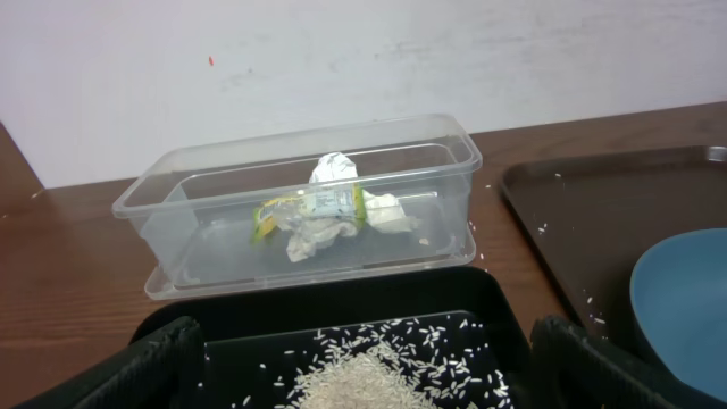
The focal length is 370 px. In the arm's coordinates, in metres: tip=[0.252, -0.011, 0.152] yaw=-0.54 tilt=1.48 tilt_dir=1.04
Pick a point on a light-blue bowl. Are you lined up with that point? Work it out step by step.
Light-blue bowl: pixel (679, 270)
Spot straight below the gripper: below the image
Offset right in the image ≈ 0.222 m
Offset up in the image ≈ 0.143 m
Image right, in the arm's axes = (cos(yaw), sin(yaw)) = (cos(-0.54), sin(-0.54)) = (0.858, -0.514)
Image up, in the arm's axes = (-sin(yaw), cos(yaw)) = (0.514, 0.858)
Move = offset right × image right + offset up × image up = 0.222 × (0.858, -0.514) + 0.143 × (0.514, 0.858) = (0.264, 0.009) m
Goal = tip + move = (0.252, -0.011) + (0.264, 0.009) = (0.516, -0.002) m
Length of the move = √(0.264² + 0.009²) = 0.264 m
Lined up (within 0.02 m)? 0.264 ≥ 0.02, so no
